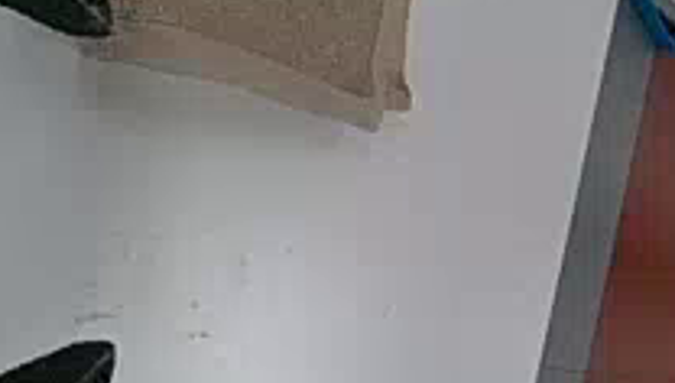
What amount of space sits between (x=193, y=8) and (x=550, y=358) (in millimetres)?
1840

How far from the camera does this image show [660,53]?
2128mm

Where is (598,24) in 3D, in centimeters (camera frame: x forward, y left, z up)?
(48.5, -18.5, 11.8)

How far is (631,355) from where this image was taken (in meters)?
2.220

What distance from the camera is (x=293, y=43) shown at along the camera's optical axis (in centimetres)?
31.6

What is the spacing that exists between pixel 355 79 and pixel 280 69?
1.93 inches

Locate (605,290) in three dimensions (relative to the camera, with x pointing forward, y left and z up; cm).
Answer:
(206.6, -80.3, -29.7)

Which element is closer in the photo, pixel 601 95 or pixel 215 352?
pixel 215 352

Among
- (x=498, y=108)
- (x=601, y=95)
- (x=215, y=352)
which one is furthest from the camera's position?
(x=601, y=95)

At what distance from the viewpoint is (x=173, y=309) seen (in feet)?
1.014

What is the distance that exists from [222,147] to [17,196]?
0.085 meters

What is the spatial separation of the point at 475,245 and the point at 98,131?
0.237 m

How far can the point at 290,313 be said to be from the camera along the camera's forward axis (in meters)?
0.348

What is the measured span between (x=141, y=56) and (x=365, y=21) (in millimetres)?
121

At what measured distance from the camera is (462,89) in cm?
40.6

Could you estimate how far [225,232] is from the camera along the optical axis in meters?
0.321

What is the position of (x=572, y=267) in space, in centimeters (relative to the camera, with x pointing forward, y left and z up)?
(193.9, -66.0, -21.4)

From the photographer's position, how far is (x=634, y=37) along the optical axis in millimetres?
2013

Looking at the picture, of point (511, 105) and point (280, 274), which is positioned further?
point (511, 105)

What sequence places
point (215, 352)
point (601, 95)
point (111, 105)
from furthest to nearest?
point (601, 95) → point (215, 352) → point (111, 105)

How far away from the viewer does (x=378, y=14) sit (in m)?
0.348

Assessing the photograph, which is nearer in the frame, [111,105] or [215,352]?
[111,105]

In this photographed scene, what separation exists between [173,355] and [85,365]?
0.127 metres
